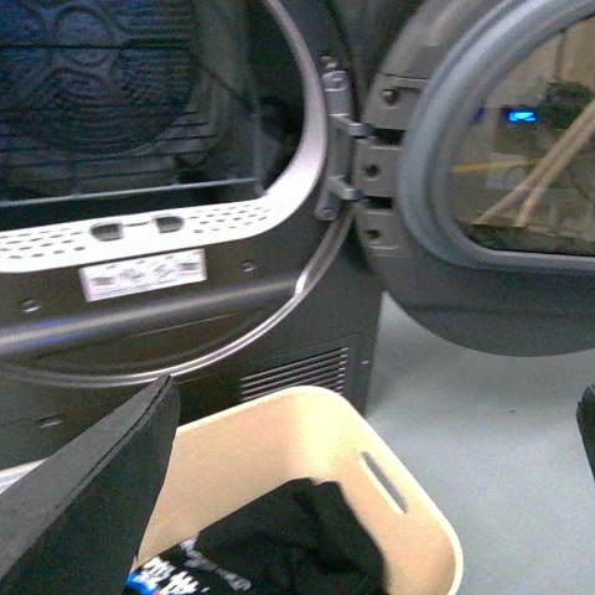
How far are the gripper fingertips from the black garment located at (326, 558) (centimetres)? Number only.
42.3
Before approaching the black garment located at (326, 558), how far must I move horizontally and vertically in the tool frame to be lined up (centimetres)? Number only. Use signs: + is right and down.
(-1.0, 37.0)
